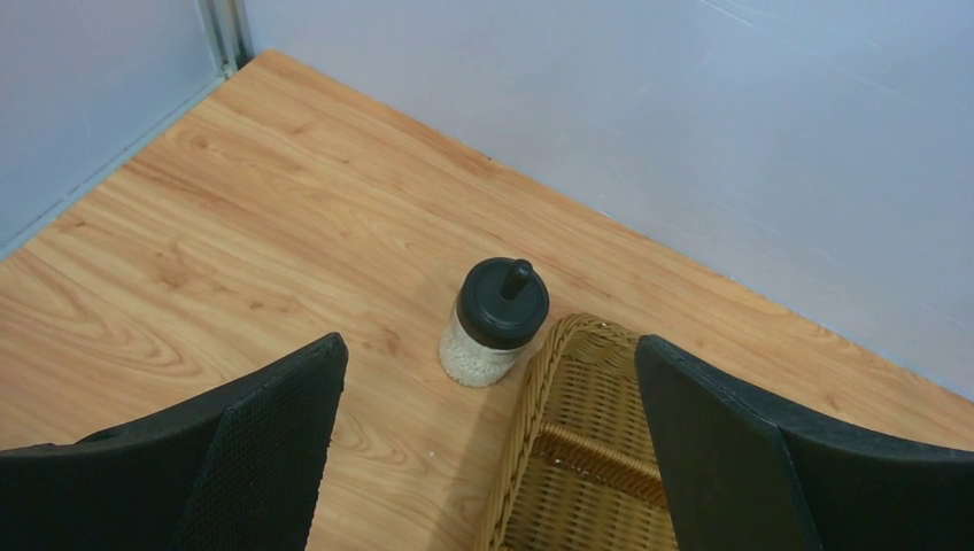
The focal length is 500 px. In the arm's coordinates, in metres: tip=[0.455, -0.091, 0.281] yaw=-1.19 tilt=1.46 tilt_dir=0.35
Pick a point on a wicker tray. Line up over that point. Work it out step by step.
Wicker tray: pixel (577, 499)
Going straight down, the gripper lands at: (405, 493)
Gap right in the image: about 0.132 m
Gap up in the image: about 0.002 m
Image right, in the arm's axes = (cos(yaw), sin(yaw)) = (cos(-1.19), sin(-1.19)) = (0.372, -0.928)
Image up, in the arm's axes = (-sin(yaw), cos(yaw)) = (0.928, 0.372)
Move = gap right * image right + gap up * image up = 0.132 * (0.372, -0.928) + 0.002 * (0.928, 0.372) = (0.051, -0.122) m
Target = tip + move = (0.455, -0.091) + (0.051, -0.122) = (0.506, -0.213) m
Distance to move = sqrt(0.051^2 + (-0.122)^2) = 0.132 m
Already lined up (within 0.02 m)? 0.132 >= 0.02, so no
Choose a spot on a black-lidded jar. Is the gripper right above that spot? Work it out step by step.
Black-lidded jar: pixel (499, 315)
Going straight down, the gripper lands at: (405, 493)
Gap right in the image: about 0.039 m
Gap up in the image: about 0.095 m
Image right, in the arm's axes = (cos(yaw), sin(yaw)) = (cos(-1.19), sin(-1.19)) = (0.372, -0.928)
Image up, in the arm's axes = (-sin(yaw), cos(yaw)) = (0.928, 0.372)
Move = gap right * image right + gap up * image up = 0.039 * (0.372, -0.928) + 0.095 * (0.928, 0.372) = (0.103, -0.001) m
Target = tip + move = (0.455, -0.091) + (0.103, -0.001) = (0.558, -0.092) m
Distance to move = sqrt(0.103^2 + (-0.001)^2) = 0.103 m
Lined up (within 0.02 m)? 0.103 >= 0.02, so no
